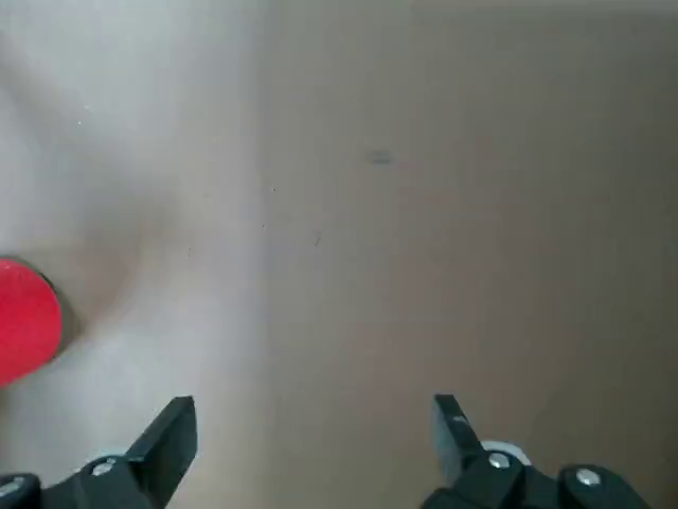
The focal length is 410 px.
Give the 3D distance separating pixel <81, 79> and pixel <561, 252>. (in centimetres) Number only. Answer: 76.5
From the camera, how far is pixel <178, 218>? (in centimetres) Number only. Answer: 61.7
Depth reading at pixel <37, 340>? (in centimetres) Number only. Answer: 57.4
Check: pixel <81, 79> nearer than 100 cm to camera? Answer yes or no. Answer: yes
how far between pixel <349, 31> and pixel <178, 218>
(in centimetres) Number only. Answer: 37.4
